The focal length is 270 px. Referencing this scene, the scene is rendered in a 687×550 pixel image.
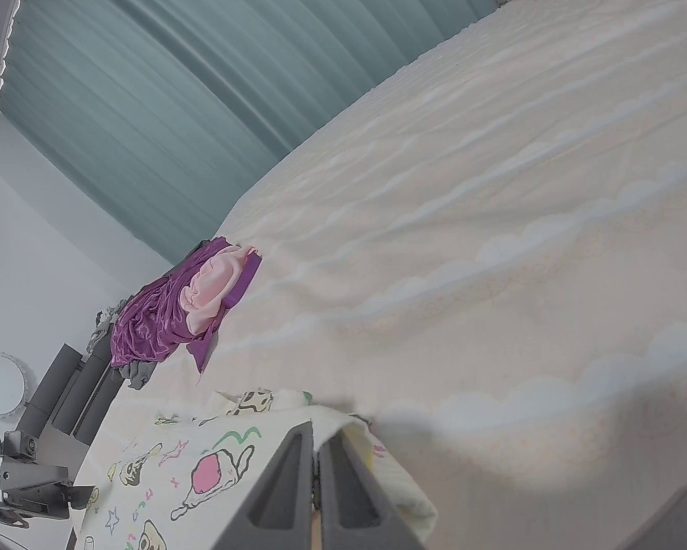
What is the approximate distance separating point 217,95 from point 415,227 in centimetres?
160.9

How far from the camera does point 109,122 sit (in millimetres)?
1285

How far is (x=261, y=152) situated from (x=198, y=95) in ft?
1.681

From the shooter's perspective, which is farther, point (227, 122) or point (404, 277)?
point (227, 122)

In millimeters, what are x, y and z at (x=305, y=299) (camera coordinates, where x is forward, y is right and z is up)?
(235, -33, -22)

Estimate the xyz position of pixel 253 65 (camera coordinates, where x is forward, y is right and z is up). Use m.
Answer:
(1.139, -0.431, 1.095)

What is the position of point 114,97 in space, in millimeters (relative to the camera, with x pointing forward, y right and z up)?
(1173, -1439, 1192)

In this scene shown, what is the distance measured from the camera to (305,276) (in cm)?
26.3

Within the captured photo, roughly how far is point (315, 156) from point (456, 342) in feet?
2.185

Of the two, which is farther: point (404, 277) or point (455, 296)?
point (404, 277)

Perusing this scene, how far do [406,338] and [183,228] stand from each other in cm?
224.3

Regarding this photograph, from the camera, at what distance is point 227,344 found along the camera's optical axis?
0.284 metres

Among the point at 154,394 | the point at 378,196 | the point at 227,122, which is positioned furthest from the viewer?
the point at 227,122

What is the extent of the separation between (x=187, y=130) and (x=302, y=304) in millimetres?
1740

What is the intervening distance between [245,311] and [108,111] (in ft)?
6.795

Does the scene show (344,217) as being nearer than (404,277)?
No

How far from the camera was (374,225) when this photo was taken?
240 millimetres

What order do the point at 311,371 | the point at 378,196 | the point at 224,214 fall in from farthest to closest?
the point at 224,214
the point at 378,196
the point at 311,371

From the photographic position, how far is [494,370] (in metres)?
0.102

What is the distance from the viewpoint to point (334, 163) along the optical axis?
475mm

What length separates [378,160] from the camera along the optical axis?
0.340 meters

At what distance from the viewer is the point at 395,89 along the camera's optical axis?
2.105 feet

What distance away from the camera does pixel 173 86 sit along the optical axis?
1.187 m
